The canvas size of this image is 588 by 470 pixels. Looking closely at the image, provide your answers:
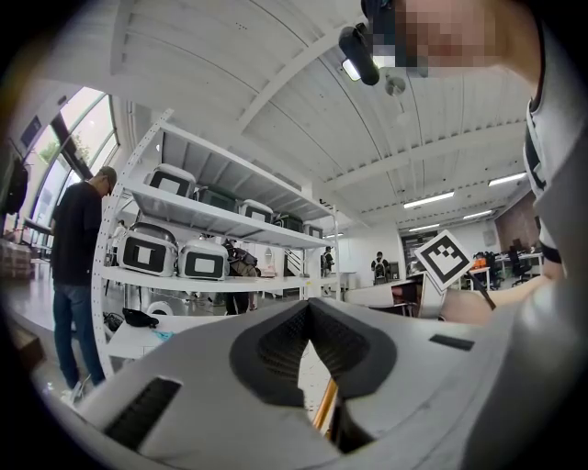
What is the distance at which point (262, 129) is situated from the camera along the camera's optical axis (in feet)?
5.086

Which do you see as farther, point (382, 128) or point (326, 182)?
point (326, 182)

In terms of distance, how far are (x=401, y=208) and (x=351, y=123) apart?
3.086 m

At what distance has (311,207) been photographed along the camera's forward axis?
61.48 inches

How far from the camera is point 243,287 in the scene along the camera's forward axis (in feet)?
2.424

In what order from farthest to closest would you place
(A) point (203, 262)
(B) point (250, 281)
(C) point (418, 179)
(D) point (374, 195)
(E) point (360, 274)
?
(E) point (360, 274) > (D) point (374, 195) > (C) point (418, 179) > (B) point (250, 281) > (A) point (203, 262)

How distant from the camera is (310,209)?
1.640 meters

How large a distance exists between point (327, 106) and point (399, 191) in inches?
99.56

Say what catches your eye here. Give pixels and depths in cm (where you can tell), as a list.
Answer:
- white shelving rack (212, 220): 88.3 cm
- gold hanger (324, 405)

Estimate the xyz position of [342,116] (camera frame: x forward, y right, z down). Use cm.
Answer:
(133.5, 48.9, -141.8)

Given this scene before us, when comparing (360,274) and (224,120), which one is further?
(360,274)

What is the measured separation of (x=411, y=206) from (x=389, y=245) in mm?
1956

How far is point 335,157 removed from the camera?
204.1cm

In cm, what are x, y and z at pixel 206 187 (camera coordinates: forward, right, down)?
(77.8, -61.9, -30.2)

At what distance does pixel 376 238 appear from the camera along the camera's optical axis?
179.44 inches

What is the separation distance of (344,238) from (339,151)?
151.79 inches

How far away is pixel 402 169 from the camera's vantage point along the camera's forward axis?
207.8 centimetres

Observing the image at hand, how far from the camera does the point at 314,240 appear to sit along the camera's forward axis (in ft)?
4.397
